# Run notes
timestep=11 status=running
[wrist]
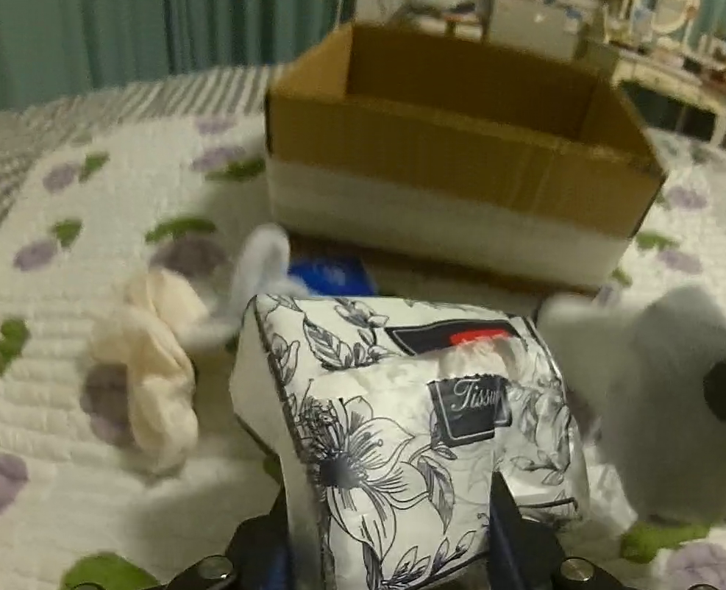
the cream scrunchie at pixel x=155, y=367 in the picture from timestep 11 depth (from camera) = 184 mm
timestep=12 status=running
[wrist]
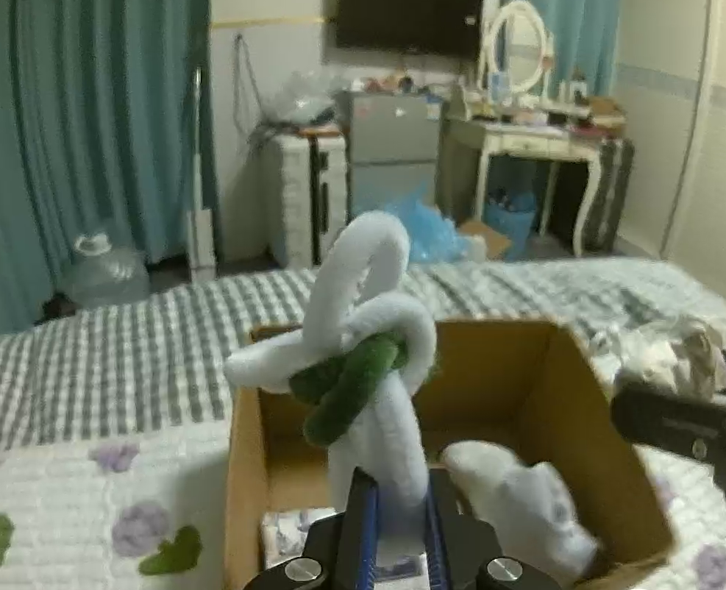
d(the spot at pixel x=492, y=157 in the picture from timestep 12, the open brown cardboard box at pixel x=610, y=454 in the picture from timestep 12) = 2170 mm
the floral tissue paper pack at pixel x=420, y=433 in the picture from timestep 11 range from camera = 91 mm
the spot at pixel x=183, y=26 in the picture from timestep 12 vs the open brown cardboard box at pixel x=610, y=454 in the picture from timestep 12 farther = the spot at pixel x=183, y=26 in the picture from timestep 12
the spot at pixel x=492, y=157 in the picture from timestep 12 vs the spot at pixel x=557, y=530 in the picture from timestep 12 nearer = the spot at pixel x=557, y=530 in the picture from timestep 12
